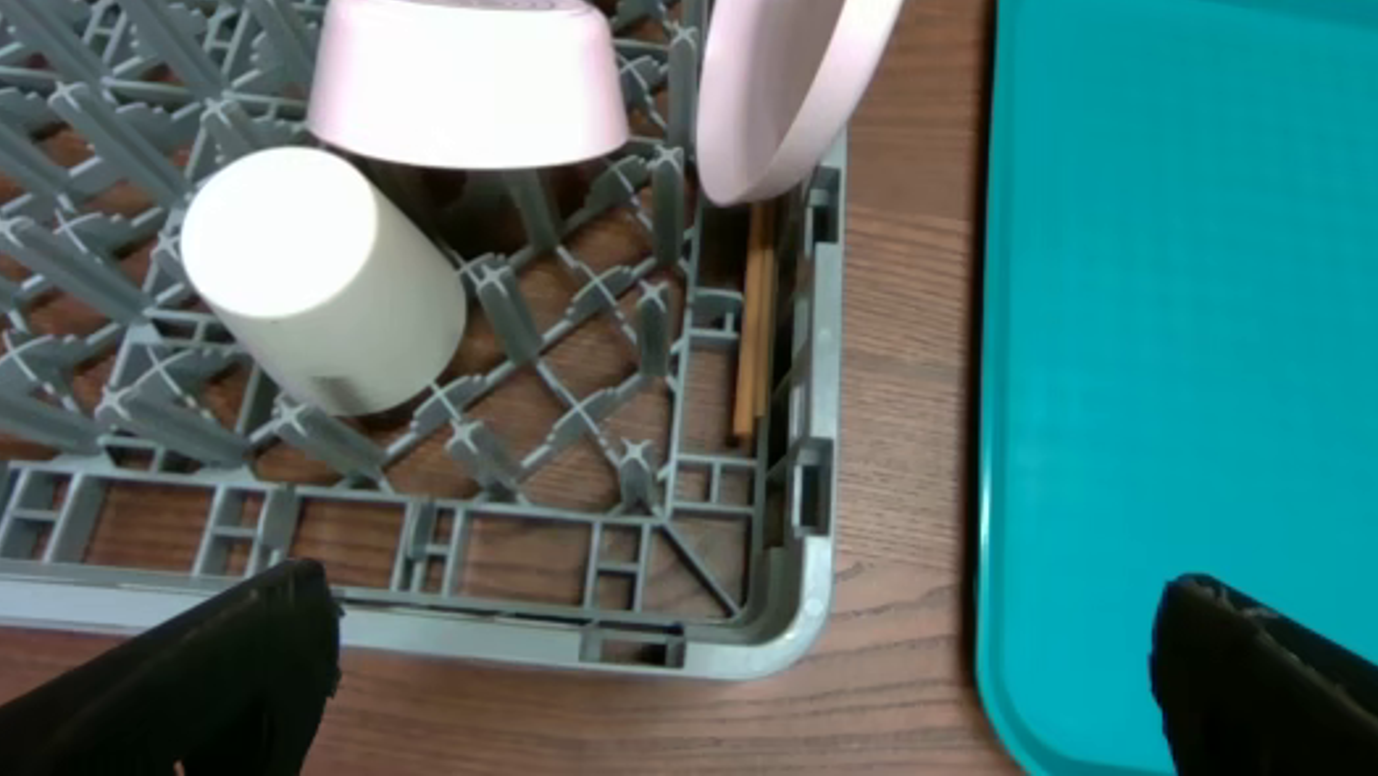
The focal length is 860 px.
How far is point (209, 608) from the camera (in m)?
0.078
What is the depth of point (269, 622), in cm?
8.2
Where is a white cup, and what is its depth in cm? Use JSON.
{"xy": [322, 277], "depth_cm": 25.1}
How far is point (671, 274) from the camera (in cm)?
38.4
